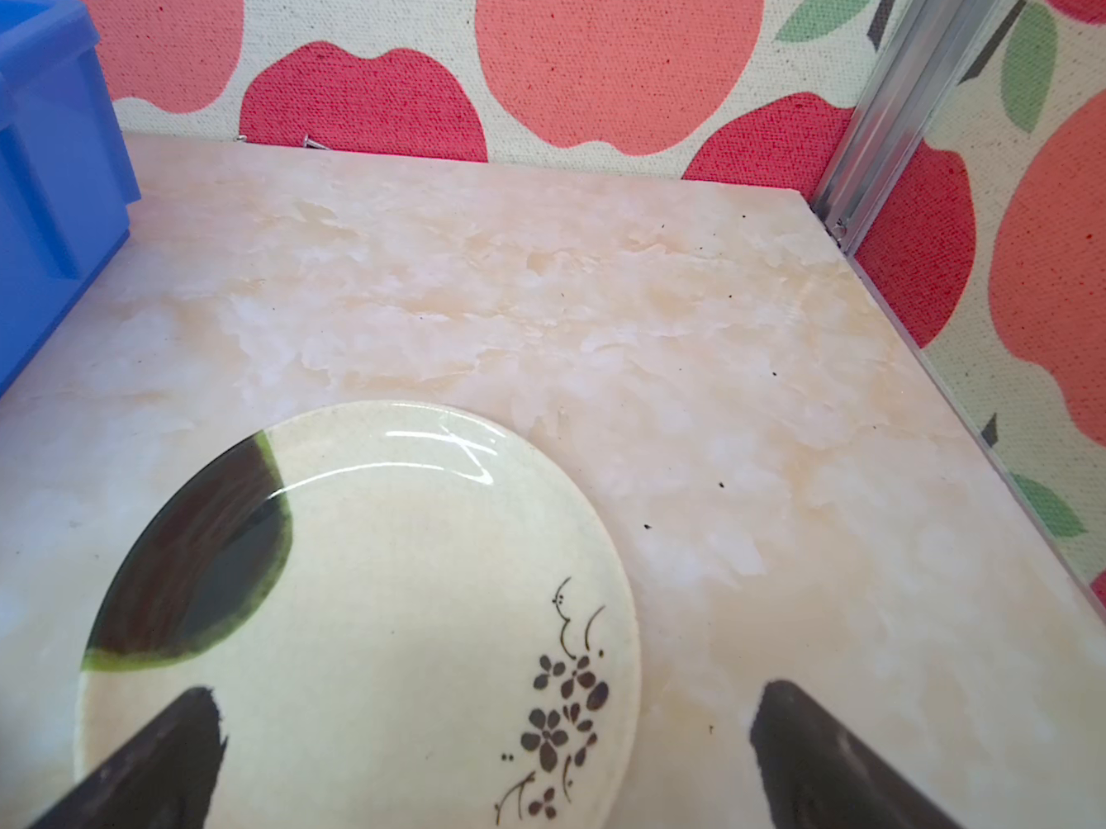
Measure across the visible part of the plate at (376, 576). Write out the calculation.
Physical size ≈ 14.9 cm
Edge pixels: (84, 657), (638, 657)
Size in the image = 638 - 84 = 554 px
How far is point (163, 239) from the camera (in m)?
0.29
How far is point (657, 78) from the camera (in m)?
0.39
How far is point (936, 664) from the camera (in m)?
0.18
